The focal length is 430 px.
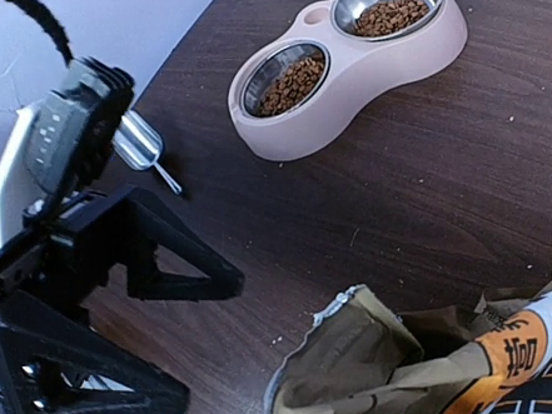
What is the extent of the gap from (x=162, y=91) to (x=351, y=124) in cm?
36.8

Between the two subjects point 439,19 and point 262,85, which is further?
point 262,85

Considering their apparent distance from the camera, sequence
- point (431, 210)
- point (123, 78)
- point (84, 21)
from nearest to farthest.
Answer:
point (123, 78) → point (431, 210) → point (84, 21)

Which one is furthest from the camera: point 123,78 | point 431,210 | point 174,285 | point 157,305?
point 157,305

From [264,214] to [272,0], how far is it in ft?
1.325

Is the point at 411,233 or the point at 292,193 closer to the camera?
the point at 411,233

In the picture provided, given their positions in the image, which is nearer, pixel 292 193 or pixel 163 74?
pixel 292 193

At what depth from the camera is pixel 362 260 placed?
37.9 cm

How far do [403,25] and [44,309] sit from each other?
0.441 metres

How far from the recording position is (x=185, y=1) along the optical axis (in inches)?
30.24

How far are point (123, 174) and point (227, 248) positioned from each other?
26.5 centimetres

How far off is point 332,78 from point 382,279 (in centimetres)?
21.2

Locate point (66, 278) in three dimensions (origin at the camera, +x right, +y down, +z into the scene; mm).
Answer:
(-105, 34, 193)

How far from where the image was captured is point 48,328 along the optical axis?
13.6 centimetres

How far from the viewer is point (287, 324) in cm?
38.7

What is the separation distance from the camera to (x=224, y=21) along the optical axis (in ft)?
2.270

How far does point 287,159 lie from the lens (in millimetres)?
472

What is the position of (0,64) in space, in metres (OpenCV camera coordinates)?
(-0.437, -0.230, 0.553)

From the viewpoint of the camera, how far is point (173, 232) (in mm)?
226

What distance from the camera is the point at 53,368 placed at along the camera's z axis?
0.488 ft

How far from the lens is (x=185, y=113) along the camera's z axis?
24.20 inches

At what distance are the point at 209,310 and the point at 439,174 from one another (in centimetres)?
27.1

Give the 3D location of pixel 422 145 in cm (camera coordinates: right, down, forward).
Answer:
(14.4, -6.2, 40.1)
